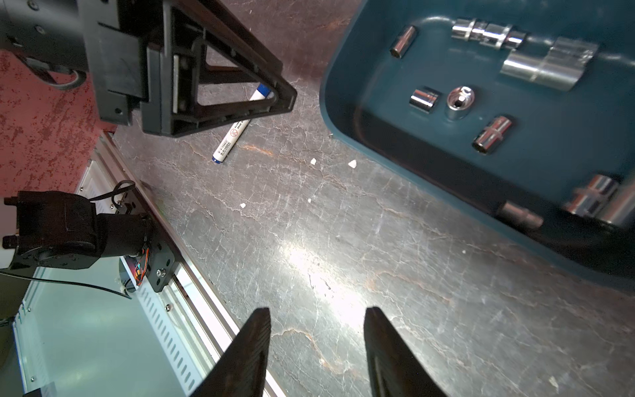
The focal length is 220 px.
(1) Camera-to-point (x=71, y=350) range, in inches?
Solution: Approximately 17.9 inches
(2) how far away is point (x=328, y=107) from the camera in this shot
Measure in inches.
Solution: Approximately 8.1 inches
(3) What is the distance between the camera and point (x=327, y=200), in inches?
Solution: Approximately 10.0 inches
(4) Say the depth of point (x=571, y=41). Measure in inches.
Solution: Approximately 6.6 inches
(5) How far into the scene is point (x=470, y=78), counting from the camera, in inches?
Solution: Approximately 8.1 inches
(6) For this image, determine the depth of point (x=259, y=168). Measure in inches.
Solution: Approximately 11.9 inches
(7) Point (x=115, y=119) is how far from the camera, in inches?
Solution: Approximately 4.9 inches
